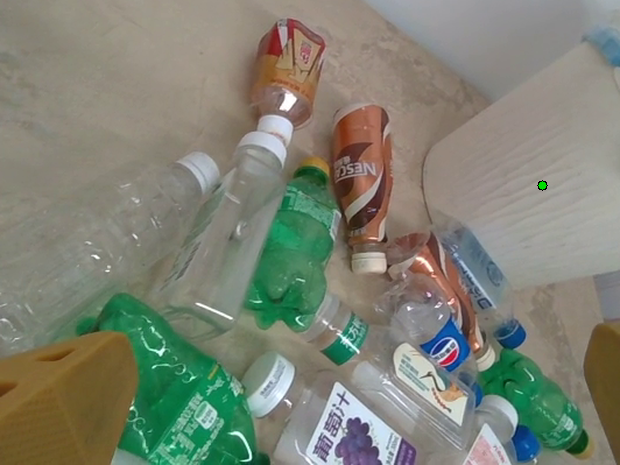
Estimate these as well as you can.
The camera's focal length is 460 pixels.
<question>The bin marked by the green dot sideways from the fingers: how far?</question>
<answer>right 183 mm</answer>
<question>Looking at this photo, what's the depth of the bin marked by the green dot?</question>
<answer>443 mm</answer>
